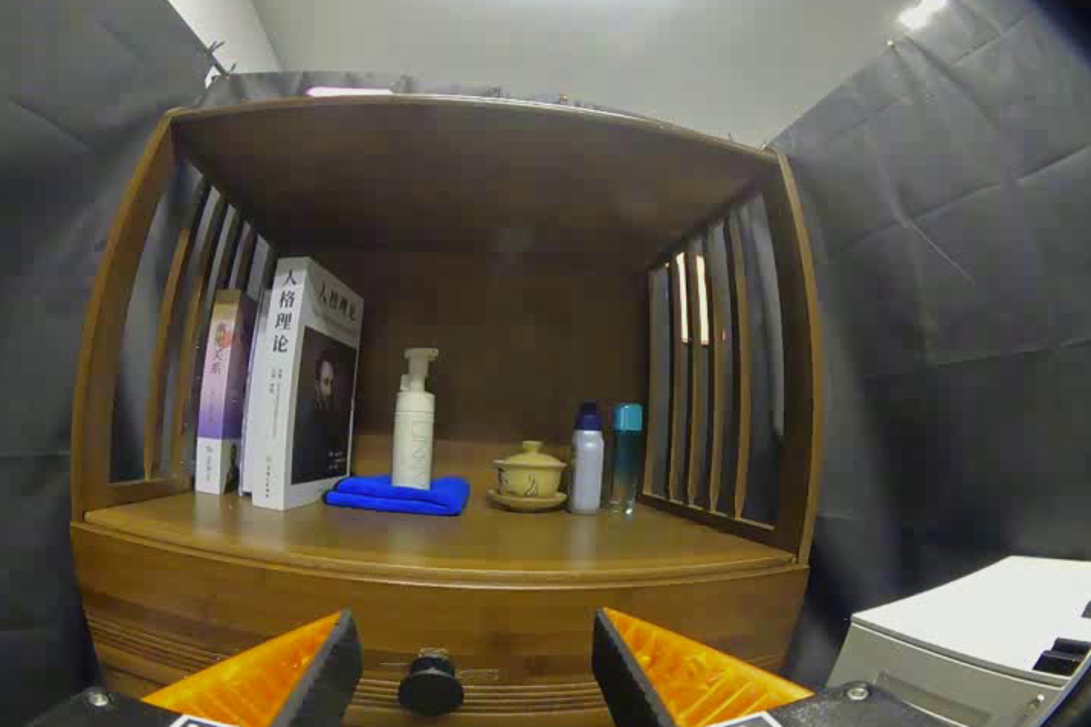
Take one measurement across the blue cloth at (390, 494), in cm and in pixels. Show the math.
Actual span ≈ 14.4 cm
Endpoints: (326, 493), (468, 496)
Span in pixels = √((468 - 326)² + (496 - 493)²) = 142 px
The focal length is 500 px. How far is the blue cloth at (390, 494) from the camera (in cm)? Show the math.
Distance = focal length · actual span / span in pixels = 500 · 14.4 / 142 = 50.7 cm
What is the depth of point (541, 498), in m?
0.521
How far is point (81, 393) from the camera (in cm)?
27.8
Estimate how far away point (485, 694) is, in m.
0.269
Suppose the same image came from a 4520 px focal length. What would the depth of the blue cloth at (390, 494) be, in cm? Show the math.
Distance = focal length · actual span / span in pixels = 4520 · 14.4 / 142 = 458.4 cm
